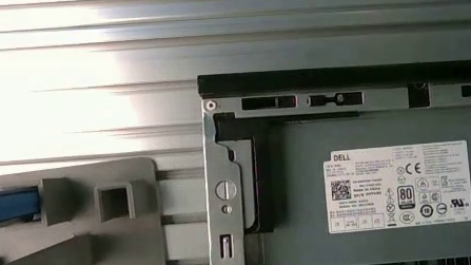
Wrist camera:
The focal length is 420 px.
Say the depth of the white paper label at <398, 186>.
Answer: approximately 0.218m
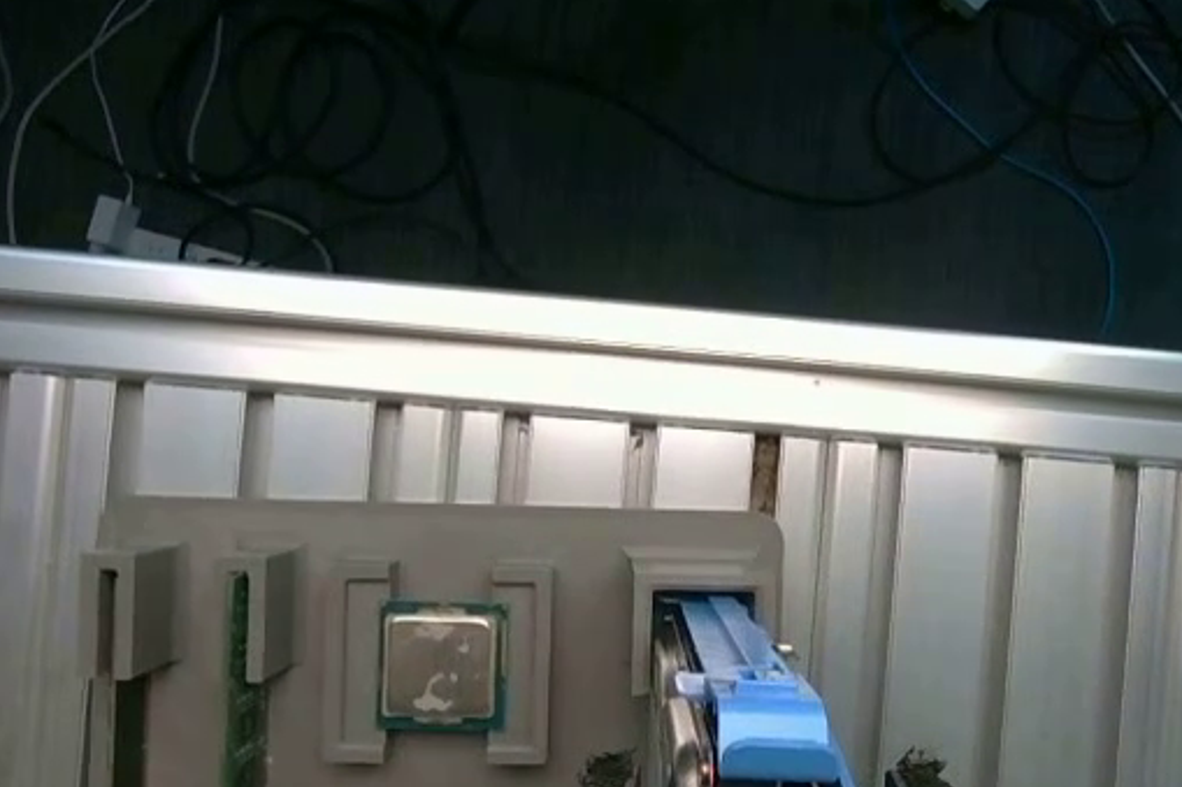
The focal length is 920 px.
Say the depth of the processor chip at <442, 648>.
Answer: approximately 0.264m
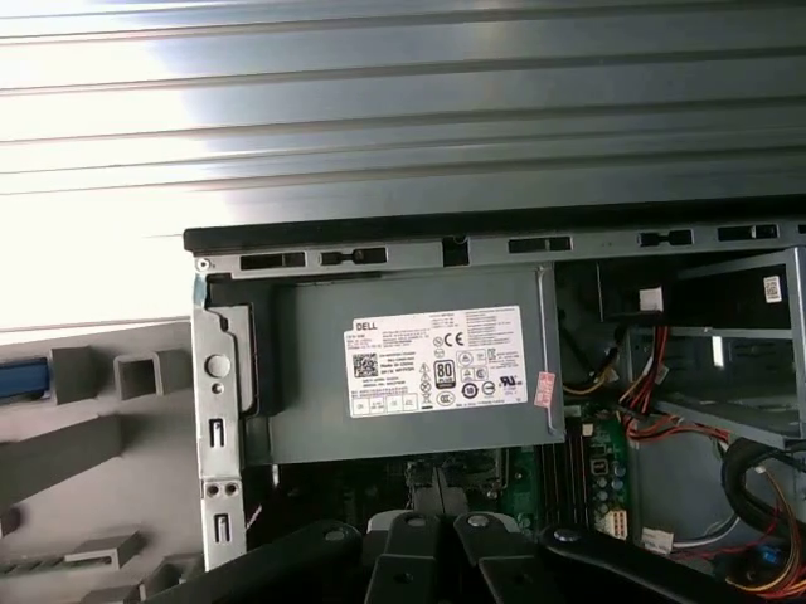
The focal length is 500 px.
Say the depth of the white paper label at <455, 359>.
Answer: approximately 0.217m
